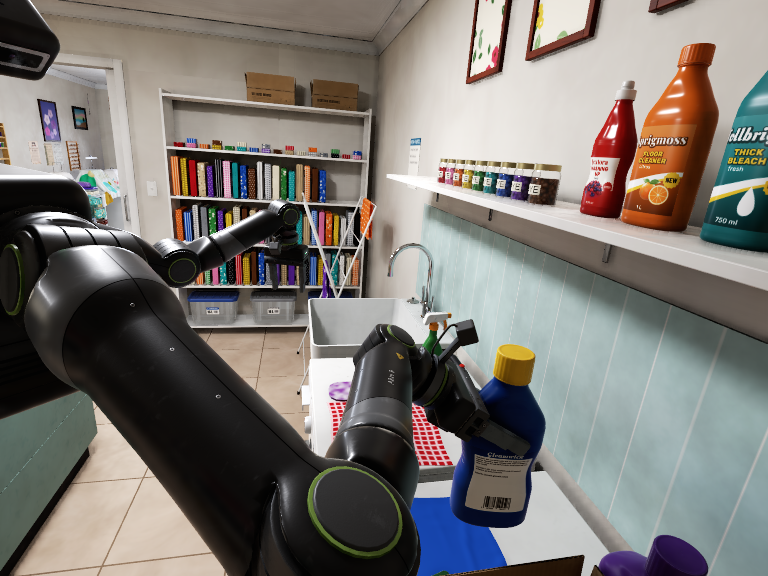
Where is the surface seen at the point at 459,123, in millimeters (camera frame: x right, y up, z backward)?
(314, 685, -1715)

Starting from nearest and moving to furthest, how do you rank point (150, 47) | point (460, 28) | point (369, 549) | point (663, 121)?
point (369, 549)
point (663, 121)
point (460, 28)
point (150, 47)

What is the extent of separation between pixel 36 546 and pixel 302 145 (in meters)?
2.96

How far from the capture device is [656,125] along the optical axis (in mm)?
601

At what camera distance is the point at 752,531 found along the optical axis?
604 millimetres

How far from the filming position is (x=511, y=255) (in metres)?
1.28

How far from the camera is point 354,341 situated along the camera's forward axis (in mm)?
2219

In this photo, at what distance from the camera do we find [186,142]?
3.29 meters

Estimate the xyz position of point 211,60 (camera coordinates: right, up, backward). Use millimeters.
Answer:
(-1318, 1738, -3148)

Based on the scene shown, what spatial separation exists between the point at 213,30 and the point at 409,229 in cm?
221.5

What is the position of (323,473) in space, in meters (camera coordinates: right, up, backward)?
(-0.037, -0.112, -0.250)

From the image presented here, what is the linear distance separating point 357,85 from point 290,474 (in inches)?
133.00

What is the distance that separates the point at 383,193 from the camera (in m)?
3.19

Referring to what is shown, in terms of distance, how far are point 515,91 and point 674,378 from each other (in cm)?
95.1

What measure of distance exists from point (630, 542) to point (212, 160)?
3.53m

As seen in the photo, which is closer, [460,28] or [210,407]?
[210,407]

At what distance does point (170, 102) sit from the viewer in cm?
313.6

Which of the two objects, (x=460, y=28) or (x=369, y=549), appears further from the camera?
(x=460, y=28)

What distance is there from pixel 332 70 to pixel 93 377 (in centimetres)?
354.8

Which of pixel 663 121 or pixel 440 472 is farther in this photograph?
pixel 440 472

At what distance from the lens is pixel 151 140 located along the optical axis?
10.606ft

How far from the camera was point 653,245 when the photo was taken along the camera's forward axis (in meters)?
0.50

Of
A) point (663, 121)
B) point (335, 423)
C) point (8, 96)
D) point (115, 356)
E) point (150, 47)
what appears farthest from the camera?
point (8, 96)
